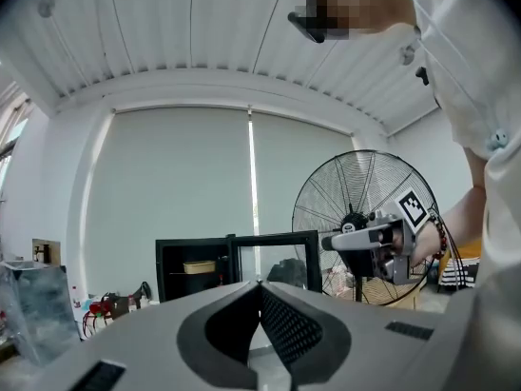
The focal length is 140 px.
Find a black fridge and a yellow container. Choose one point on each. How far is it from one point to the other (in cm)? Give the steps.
Black fridge: pixel (172, 273), depth ~ 62.6 cm
Yellow container: pixel (199, 267), depth ~ 64.5 cm
Offset in the image plane ~ 14.4 cm
Depth offset = 64.5 - 62.6 = 1.9 cm
Distance = sqrt(offset in the image plane**2 + depth offset**2) = sqrt(14.4**2 + 1.9**2) = 14.5 cm
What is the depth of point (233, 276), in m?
0.594
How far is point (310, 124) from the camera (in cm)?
172.9
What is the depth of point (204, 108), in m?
1.391
